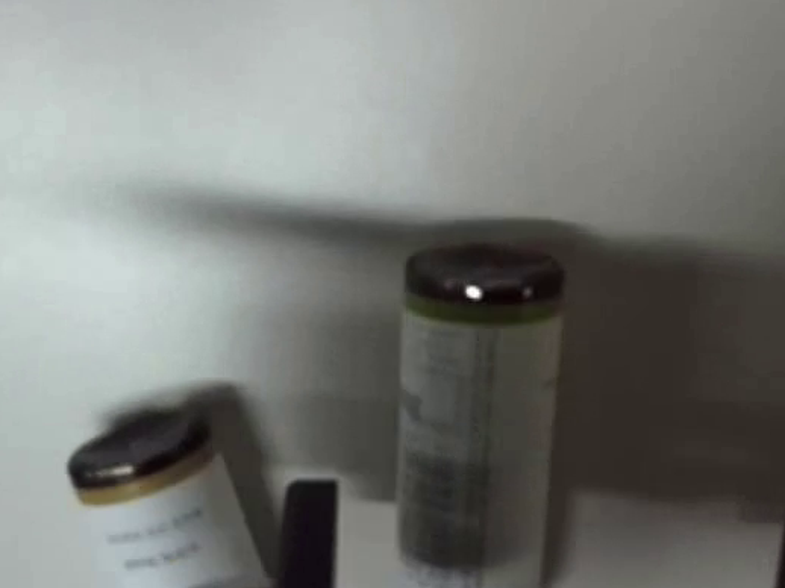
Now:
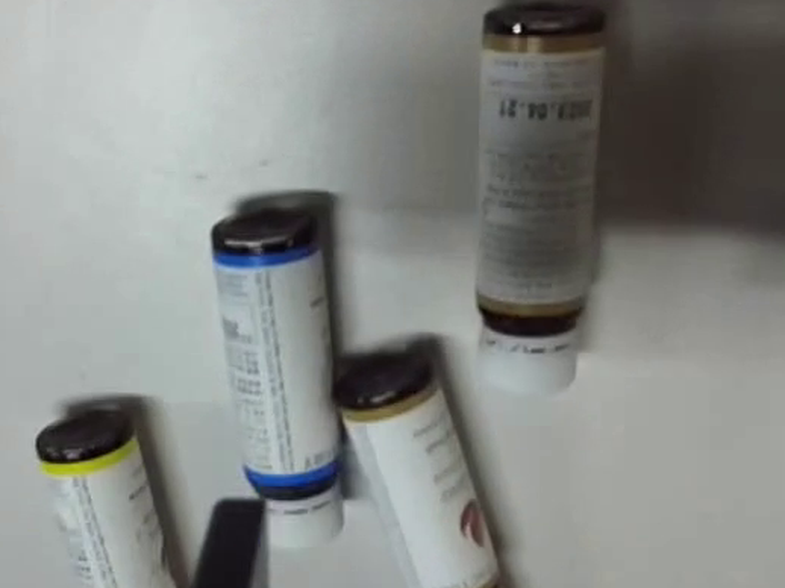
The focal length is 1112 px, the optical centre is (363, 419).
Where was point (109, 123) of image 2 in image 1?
out of view
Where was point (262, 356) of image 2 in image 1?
out of view
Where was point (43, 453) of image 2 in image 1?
out of view
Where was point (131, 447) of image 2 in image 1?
out of view
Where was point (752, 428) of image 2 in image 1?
out of view
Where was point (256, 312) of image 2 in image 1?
out of view
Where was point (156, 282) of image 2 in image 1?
out of view
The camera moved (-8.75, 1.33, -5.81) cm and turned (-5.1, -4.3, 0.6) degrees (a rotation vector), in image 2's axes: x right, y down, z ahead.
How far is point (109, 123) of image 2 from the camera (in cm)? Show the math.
In image 1: out of view, so can't triangulate
Depth by eye ≈ 25.0 cm
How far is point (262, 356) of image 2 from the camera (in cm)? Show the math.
In image 1: out of view, so can't triangulate
Depth by eye ≈ 25.0 cm
